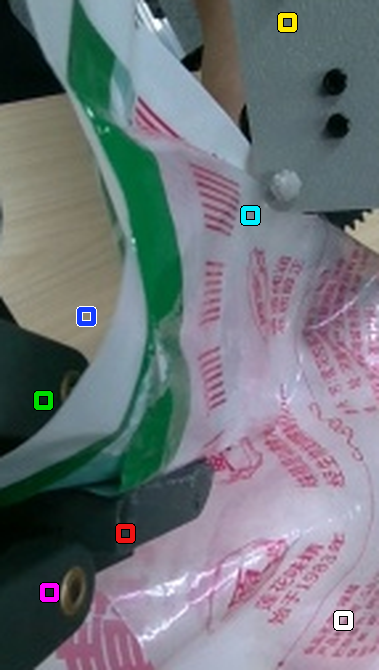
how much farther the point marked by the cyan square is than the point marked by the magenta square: 5.3 cm
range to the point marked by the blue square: 26.7 cm
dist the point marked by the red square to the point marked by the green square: 2.3 cm
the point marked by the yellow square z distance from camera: 10.3 cm
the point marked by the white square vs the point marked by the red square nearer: The point marked by the red square
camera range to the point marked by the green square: 6.8 cm
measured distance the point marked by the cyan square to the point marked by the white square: 9.0 cm
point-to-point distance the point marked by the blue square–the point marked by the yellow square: 18.2 cm
